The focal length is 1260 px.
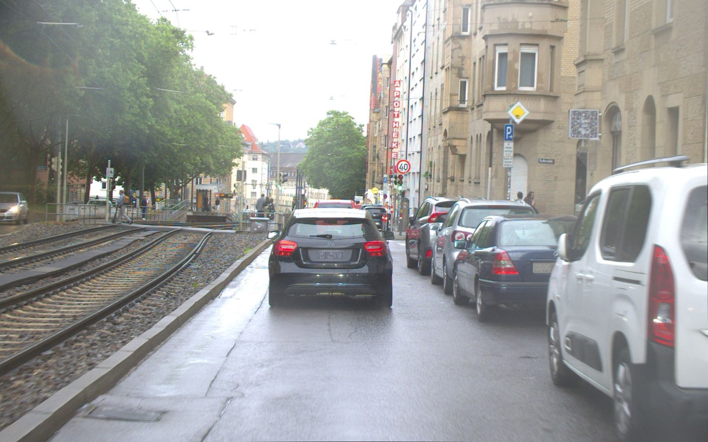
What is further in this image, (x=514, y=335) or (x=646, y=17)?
(x=646, y=17)

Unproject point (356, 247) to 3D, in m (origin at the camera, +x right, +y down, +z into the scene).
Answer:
(0.07, 0.42, 17.28)

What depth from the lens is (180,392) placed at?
1012 cm

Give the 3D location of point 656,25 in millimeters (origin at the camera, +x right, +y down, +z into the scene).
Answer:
(6383, -3984, 26484)

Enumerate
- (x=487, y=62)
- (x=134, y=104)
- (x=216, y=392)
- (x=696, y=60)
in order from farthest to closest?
1. (x=134, y=104)
2. (x=487, y=62)
3. (x=696, y=60)
4. (x=216, y=392)

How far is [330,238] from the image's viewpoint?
17176 mm

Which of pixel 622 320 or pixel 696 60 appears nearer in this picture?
pixel 622 320

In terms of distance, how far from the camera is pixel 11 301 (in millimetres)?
16293

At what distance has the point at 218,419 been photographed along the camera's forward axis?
29.1ft

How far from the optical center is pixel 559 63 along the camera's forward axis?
155ft

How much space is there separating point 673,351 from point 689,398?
279 millimetres

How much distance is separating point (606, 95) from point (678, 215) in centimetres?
2394

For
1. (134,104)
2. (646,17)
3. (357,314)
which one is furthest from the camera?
(134,104)

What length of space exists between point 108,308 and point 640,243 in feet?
37.0

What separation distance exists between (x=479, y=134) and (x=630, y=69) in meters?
31.0

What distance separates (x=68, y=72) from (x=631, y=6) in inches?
1296

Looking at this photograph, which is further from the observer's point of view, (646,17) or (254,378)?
(646,17)

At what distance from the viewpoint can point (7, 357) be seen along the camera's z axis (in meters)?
11.9

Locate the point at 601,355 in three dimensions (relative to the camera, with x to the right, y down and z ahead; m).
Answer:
(1.69, 0.94, 8.56)

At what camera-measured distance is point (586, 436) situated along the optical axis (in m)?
8.15

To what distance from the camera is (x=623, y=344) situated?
786 centimetres

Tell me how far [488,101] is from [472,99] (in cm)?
382

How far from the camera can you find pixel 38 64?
63329mm
